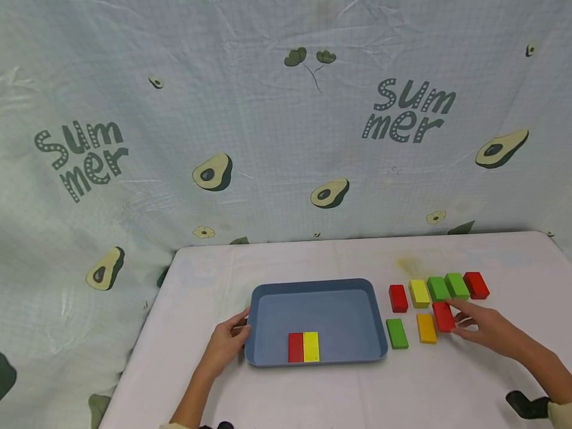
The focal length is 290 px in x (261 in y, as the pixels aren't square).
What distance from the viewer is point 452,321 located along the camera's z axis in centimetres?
52.8

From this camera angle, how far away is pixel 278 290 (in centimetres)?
66.0

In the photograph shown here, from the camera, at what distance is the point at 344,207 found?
0.708m

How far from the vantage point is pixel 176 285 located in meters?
0.709

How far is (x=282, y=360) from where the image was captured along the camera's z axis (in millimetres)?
546

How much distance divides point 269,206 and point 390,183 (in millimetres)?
294

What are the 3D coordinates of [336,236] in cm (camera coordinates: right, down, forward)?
(13.9, 6.7, 78.1)

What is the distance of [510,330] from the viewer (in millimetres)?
438

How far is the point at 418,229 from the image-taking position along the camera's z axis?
2.507 feet

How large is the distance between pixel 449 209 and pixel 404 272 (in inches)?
8.81

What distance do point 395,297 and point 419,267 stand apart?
0.118 meters

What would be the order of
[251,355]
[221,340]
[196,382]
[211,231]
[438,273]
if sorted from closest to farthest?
[196,382] < [221,340] < [251,355] < [438,273] < [211,231]

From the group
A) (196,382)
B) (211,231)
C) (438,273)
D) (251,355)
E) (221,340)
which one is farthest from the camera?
(211,231)

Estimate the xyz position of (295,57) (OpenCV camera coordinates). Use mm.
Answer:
(17, -288, 473)

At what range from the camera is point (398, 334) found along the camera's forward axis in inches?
21.85

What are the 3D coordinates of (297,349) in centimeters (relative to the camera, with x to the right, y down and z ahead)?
(2.2, 29.2, 55.4)

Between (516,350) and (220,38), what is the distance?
0.695 m

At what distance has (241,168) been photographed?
61.8 centimetres

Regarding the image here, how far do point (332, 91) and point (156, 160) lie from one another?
0.373m

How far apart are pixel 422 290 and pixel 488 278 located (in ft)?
0.538

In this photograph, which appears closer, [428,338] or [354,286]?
[428,338]

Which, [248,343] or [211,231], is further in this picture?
[211,231]
